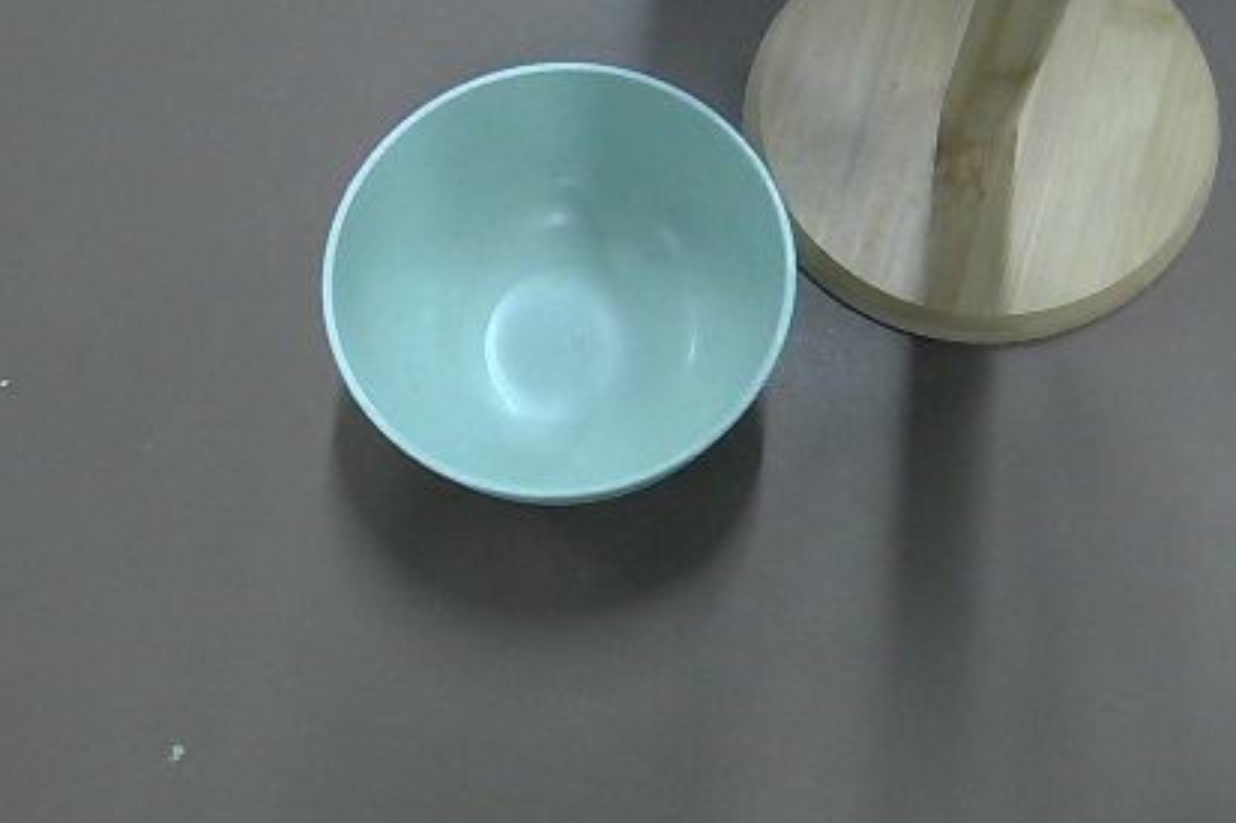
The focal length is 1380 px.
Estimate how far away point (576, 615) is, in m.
0.421
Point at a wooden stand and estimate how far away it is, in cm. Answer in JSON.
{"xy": [983, 115], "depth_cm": 42.1}
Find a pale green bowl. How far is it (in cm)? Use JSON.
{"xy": [558, 267], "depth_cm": 43.6}
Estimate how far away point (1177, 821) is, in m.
0.394
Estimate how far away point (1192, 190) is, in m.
0.431
